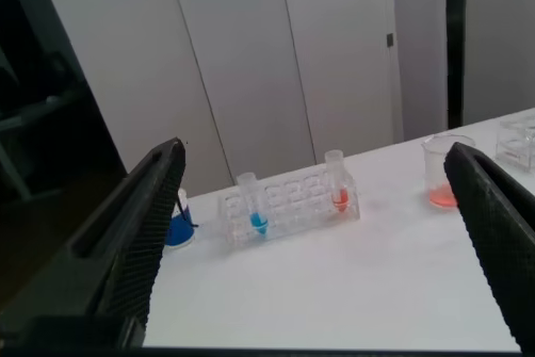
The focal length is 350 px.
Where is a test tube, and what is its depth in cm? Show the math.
Pixel: (254, 196)
Edges: (246, 172), (266, 231)
Span in pixels = sqrt((266 - 246)^2 + (231 - 172)^2) = 62 px
Actual span: about 10.6 cm
Distance = focal length * actual span / span in pixels = 350 * 10.6 / 62 = 59.8 cm
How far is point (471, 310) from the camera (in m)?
0.401
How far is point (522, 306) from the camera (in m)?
0.079
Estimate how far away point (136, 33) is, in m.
1.245
